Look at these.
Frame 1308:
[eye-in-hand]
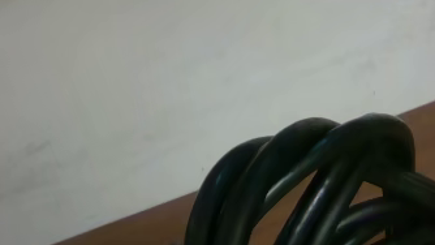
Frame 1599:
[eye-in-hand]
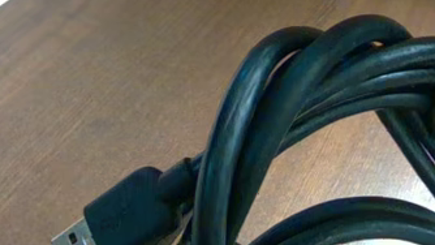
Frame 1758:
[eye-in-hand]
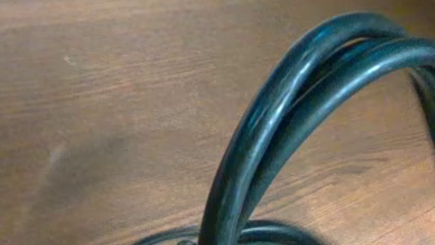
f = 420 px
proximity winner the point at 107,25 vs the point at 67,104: the point at 67,104
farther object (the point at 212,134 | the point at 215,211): the point at 212,134
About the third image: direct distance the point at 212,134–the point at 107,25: 174 mm
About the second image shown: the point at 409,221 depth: 110 mm
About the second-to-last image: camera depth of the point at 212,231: 69 mm
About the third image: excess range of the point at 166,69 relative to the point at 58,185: 108 mm
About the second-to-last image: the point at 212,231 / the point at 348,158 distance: 425 mm
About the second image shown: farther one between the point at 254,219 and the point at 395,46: the point at 254,219
